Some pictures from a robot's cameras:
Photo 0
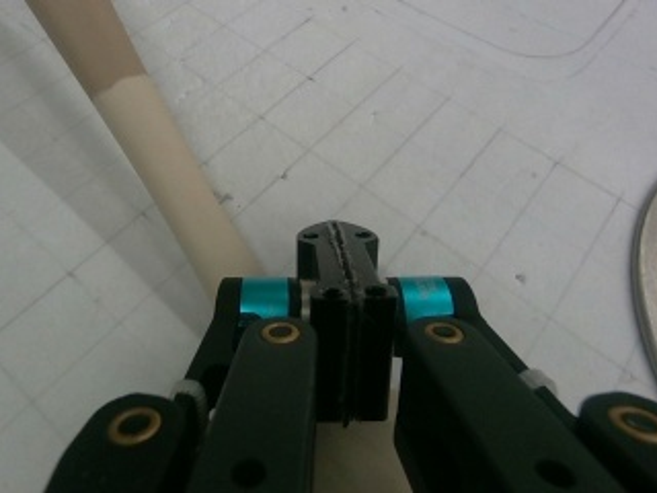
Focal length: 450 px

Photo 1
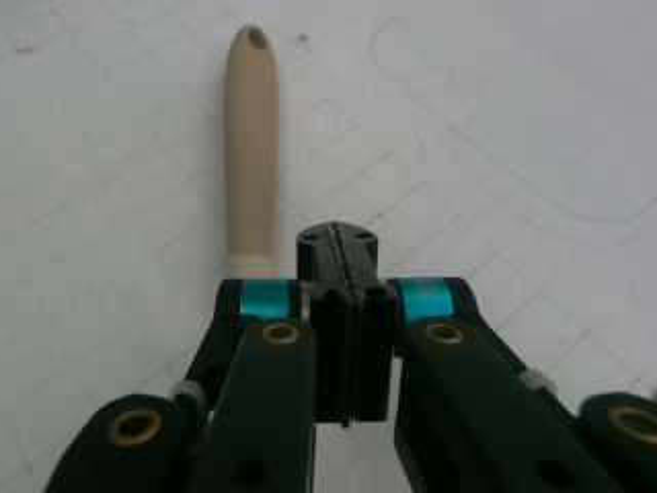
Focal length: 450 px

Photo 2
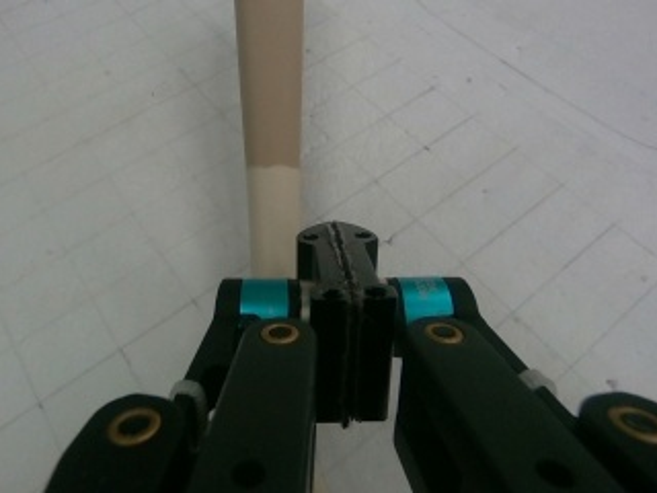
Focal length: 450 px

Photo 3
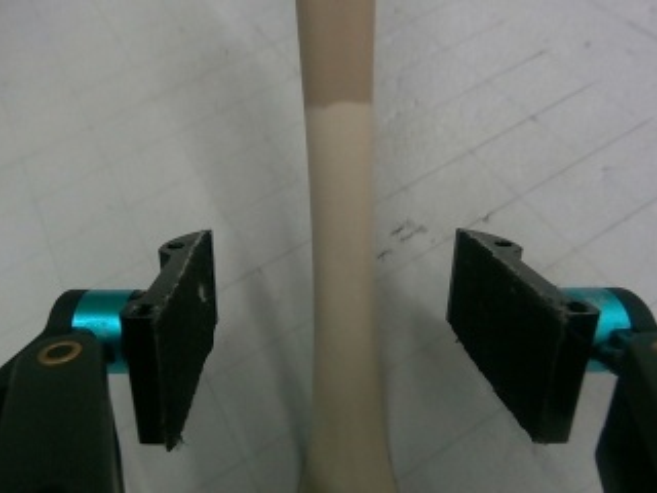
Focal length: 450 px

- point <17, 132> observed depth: 5.7 inches.
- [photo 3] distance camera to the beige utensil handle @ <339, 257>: 4.3 inches.
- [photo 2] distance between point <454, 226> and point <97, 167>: 4.9 inches.
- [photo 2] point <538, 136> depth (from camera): 6.5 inches.
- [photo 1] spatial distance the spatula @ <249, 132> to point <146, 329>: 3.4 inches.
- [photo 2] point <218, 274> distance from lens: 5.2 inches.
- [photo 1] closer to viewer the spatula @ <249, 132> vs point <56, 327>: Point <56, 327>.
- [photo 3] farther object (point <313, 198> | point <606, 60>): Point <606, 60>.
